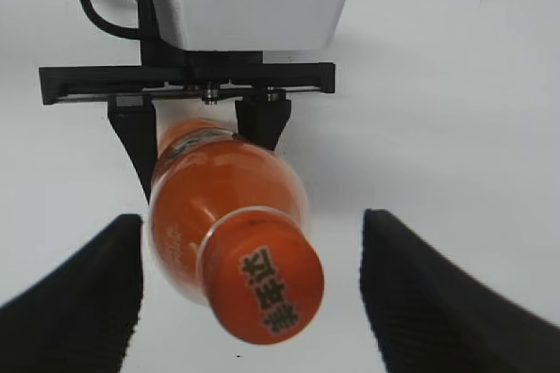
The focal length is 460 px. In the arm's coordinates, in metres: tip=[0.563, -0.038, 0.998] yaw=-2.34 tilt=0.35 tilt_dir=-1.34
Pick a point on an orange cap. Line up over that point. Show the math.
Orange cap: at (263, 285)
Where the gripper would land: (256, 248)
Offset right in the image ≈ -0.001 m
Offset up in the image ≈ -0.004 m
Image right, in the arm's axes = (cos(yaw), sin(yaw)) = (cos(-2.34), sin(-2.34)) = (-0.696, -0.718)
Image up, in the arm's axes = (-sin(yaw), cos(yaw)) = (0.718, -0.696)
Move = offset right × image right + offset up × image up = -0.001 × (-0.696, -0.718) + (-0.004) × (0.718, -0.696) = (-0.002, 0.004) m
Target = tip + move = (0.563, -0.038) + (-0.002, 0.004) = (0.561, -0.034) m
Length of the move = √((-0.002)² + 0.004²) = 0.004 m
Already lined up (within 0.02 m)? 0.004 < 0.02, so yes
